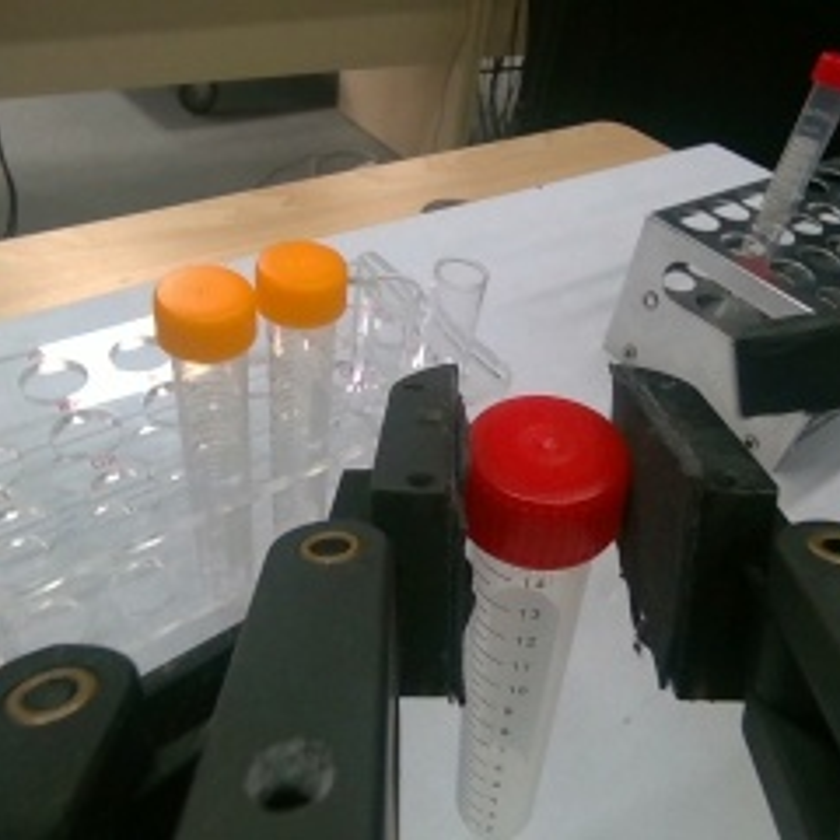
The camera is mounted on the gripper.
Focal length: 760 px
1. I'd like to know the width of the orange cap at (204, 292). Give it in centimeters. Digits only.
1.9
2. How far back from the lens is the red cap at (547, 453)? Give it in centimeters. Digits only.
9.2
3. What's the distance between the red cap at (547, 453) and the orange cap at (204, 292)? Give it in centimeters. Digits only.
9.7
